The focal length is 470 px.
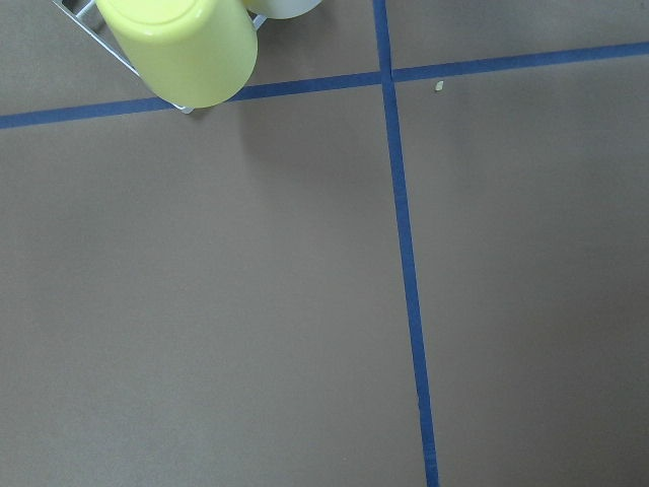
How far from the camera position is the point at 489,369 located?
37.4 centimetres

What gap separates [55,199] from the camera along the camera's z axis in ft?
1.201

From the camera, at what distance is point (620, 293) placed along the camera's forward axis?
14.68 inches

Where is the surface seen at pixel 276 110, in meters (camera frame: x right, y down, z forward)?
(-0.038, -0.105, 0.365)

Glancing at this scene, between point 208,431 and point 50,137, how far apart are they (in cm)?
26.1

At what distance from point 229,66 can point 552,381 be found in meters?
0.332

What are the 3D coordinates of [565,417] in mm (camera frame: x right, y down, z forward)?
(192, 137, 376)

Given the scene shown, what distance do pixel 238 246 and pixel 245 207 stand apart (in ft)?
0.100

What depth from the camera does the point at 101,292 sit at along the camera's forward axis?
1.211 feet

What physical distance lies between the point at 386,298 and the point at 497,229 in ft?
0.335

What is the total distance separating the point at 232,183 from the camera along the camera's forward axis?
36.7cm

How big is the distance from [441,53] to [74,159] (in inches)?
11.65

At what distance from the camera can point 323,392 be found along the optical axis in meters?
0.374

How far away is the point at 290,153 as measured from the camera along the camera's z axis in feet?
1.203

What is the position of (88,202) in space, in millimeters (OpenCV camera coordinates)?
(-184, -34, 366)

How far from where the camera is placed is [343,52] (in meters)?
0.364

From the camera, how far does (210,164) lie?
1.202 feet

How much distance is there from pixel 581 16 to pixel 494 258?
0.654 feet
